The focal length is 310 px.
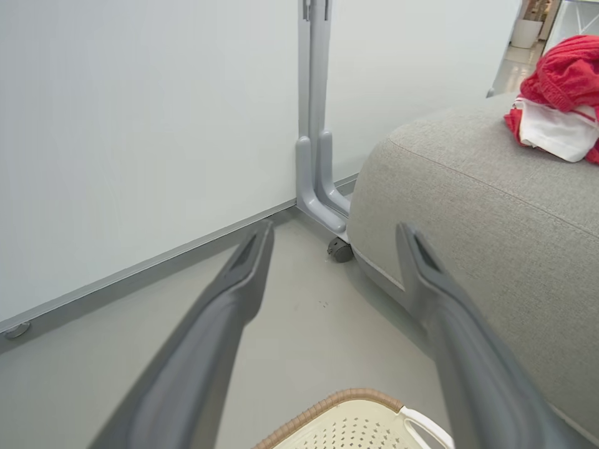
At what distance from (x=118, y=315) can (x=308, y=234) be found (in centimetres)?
42.5

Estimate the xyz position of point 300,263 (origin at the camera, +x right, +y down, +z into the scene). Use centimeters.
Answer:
(0.3, 8.8, 69.3)

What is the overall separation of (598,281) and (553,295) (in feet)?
0.143

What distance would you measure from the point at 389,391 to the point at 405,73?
2.501 feet

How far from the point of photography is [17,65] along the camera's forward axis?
359mm

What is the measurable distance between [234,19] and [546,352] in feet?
2.073

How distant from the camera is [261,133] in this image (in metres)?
0.616

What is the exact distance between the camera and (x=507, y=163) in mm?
363

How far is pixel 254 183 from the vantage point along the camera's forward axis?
66.9 cm

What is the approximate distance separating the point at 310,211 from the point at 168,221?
0.309 meters

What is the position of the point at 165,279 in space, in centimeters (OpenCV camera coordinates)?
(-27.3, 11.3, 65.2)

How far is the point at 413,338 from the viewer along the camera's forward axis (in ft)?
1.809

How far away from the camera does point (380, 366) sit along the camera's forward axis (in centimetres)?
50.9

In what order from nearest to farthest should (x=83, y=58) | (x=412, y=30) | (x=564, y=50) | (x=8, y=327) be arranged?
(x=564, y=50)
(x=83, y=58)
(x=8, y=327)
(x=412, y=30)

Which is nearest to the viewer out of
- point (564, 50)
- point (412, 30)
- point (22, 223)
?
point (564, 50)

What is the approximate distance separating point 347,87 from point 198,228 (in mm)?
458

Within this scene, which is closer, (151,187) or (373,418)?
(373,418)

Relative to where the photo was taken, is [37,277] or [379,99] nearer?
[37,277]

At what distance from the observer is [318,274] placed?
0.667 metres

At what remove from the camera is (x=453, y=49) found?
878 millimetres

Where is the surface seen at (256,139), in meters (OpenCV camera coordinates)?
(-0.084, -0.170, 0.616)

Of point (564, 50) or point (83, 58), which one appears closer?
point (564, 50)

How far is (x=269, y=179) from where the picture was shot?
0.687m
